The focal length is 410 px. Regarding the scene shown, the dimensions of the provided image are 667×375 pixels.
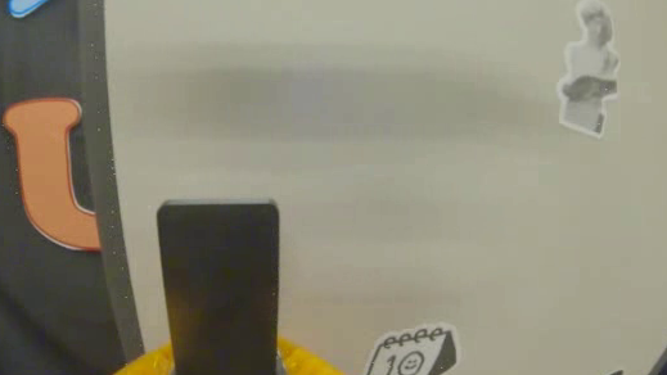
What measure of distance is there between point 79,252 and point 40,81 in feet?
1.230

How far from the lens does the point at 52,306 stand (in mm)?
657

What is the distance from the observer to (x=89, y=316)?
675 mm

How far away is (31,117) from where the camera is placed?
582mm

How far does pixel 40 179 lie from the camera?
1.994 ft

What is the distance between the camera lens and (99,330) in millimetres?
684

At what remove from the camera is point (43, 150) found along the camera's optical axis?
0.600 m

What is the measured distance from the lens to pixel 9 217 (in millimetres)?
606

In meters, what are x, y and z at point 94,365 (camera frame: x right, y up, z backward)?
(-0.474, -0.446, -0.690)

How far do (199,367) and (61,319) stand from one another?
795 millimetres

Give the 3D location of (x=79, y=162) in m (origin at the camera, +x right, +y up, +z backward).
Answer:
(-0.435, 0.050, -0.618)

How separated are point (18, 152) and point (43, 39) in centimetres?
24.9

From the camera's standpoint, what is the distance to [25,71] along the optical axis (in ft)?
1.844
